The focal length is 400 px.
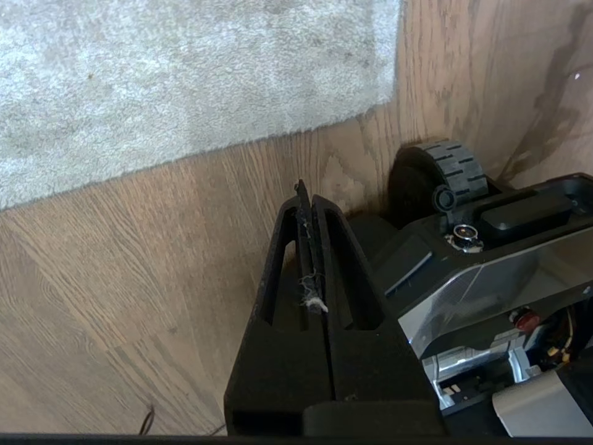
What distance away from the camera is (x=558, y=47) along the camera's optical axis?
58.4 cm

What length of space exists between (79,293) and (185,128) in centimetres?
26.4

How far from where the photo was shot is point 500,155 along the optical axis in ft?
2.199

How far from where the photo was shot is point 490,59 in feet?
1.837

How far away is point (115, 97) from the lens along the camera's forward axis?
0.424 meters

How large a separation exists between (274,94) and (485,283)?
30.2cm

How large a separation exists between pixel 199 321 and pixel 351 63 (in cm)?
43.0

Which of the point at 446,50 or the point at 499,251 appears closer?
the point at 499,251

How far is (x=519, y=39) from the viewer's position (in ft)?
1.824

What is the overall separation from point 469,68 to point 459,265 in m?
0.330

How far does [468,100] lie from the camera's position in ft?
1.931

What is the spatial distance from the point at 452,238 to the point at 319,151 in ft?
0.737

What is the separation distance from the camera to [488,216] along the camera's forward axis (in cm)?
39.7

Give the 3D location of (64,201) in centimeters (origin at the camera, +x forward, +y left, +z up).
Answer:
(46.8, 27.4, 2.6)

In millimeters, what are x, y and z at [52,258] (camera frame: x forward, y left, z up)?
(498, 309, -45)

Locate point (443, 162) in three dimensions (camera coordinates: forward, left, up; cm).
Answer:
(50.0, -18.1, 7.3)

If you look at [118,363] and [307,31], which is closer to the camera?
[307,31]

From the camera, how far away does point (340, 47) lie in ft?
1.505

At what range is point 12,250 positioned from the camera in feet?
1.560

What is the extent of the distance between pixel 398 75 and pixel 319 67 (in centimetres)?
12.3

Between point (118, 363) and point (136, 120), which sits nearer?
point (136, 120)
